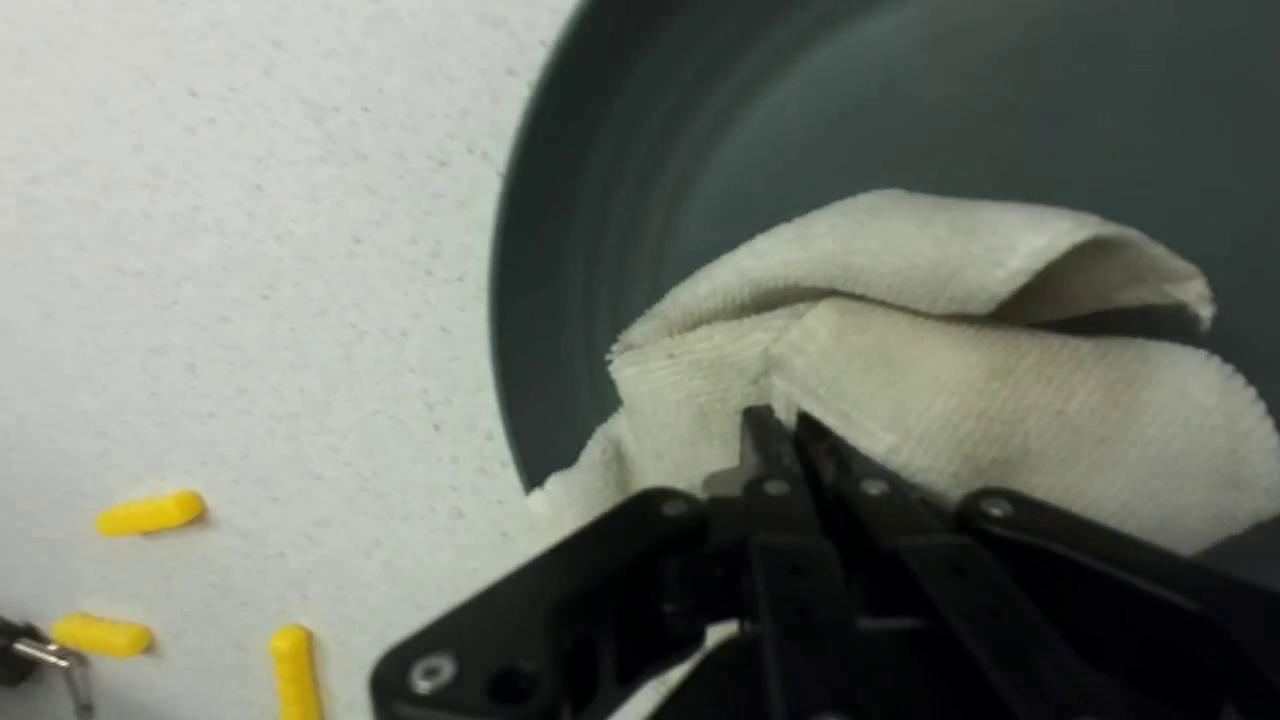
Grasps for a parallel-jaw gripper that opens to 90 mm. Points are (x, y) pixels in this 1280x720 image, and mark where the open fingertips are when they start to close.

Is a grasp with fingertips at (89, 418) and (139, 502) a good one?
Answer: No

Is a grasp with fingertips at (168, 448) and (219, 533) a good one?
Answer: No

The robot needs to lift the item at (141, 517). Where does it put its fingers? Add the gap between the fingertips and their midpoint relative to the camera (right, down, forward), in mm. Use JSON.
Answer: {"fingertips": [[135, 475], [170, 545]], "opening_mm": 34, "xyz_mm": [-209, 64, 314]}

